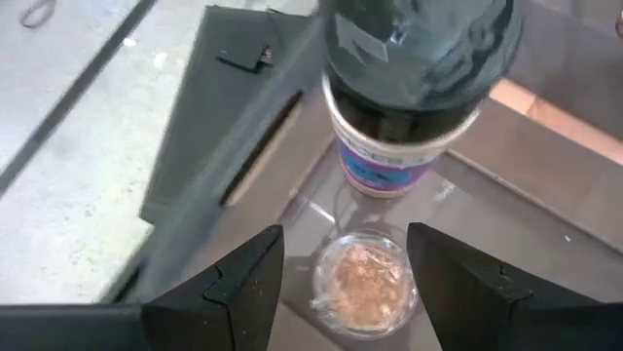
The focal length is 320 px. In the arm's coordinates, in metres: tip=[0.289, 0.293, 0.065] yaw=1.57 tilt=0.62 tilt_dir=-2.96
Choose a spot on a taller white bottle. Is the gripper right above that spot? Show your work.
Taller white bottle: at (389, 146)
Going straight down, the gripper lands at: (349, 244)
Gap right in the picture ≈ 0.014 m
Gap up in the picture ≈ 0.020 m
Picture right, in the arm's axes = (cos(yaw), sin(yaw)) = (cos(1.57), sin(1.57)) = (0.001, 1.000)
Picture up, in the arm's axes = (-sin(yaw), cos(yaw)) = (-1.000, 0.001)
Move = gap right * picture right + gap up * picture up = 0.014 * (0.001, 1.000) + 0.020 * (-1.000, 0.001) = (-0.020, 0.014) m
Target = tip + move = (0.289, 0.293) + (-0.020, 0.014) = (0.269, 0.307) m
Distance to move = sqrt((-0.020)^2 + 0.014^2) = 0.024 m
Lined up (within 0.02 m)? 0.024 >= 0.02, so no
